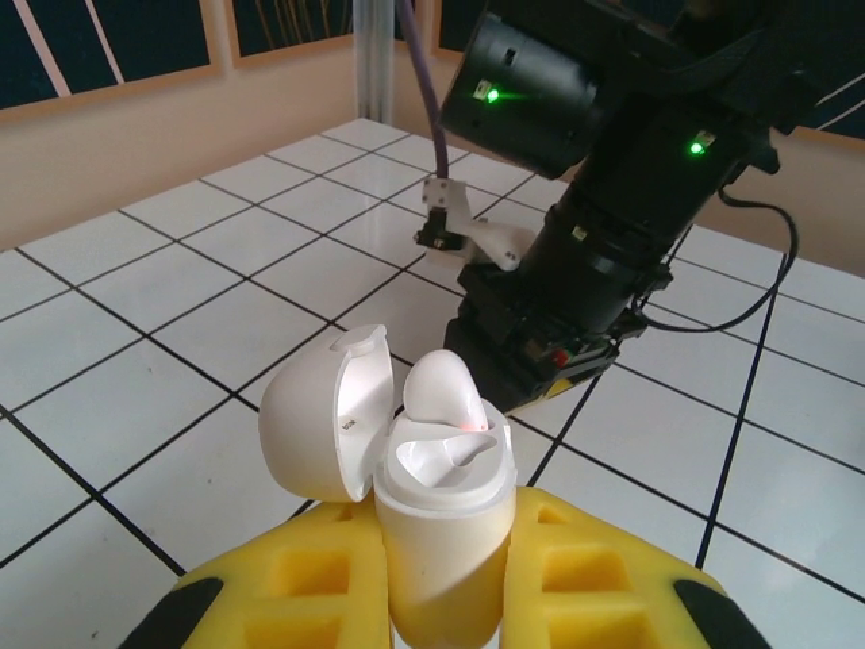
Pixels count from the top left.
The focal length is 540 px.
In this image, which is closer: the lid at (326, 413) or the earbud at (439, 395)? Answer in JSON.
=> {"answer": "lid"}
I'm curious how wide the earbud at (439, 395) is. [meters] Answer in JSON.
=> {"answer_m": 0.012}
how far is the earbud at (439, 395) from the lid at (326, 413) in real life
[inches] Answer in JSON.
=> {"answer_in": 1.0}
